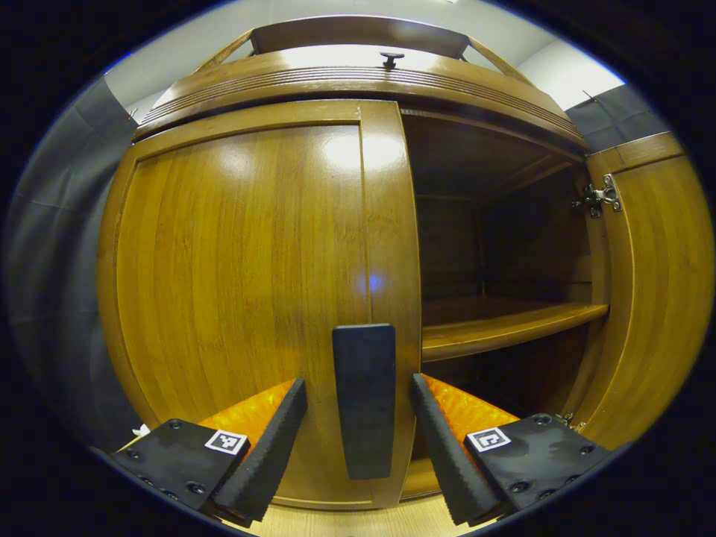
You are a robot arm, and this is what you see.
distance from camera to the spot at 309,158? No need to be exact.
15cm
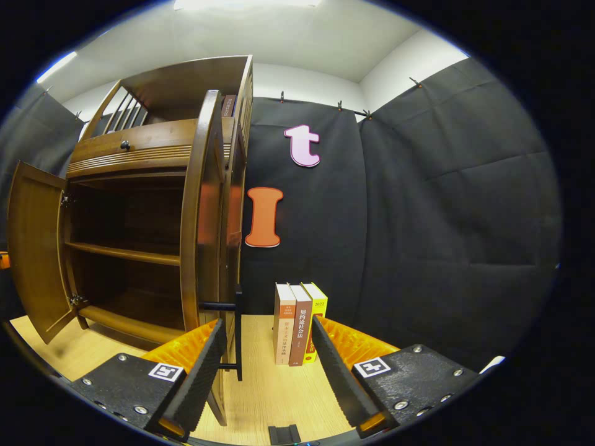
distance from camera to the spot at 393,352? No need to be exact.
7cm
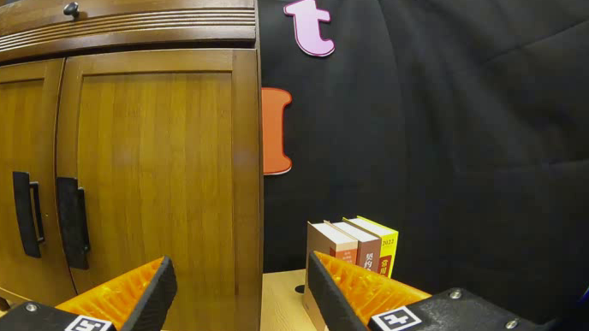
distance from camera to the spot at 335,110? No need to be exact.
98cm
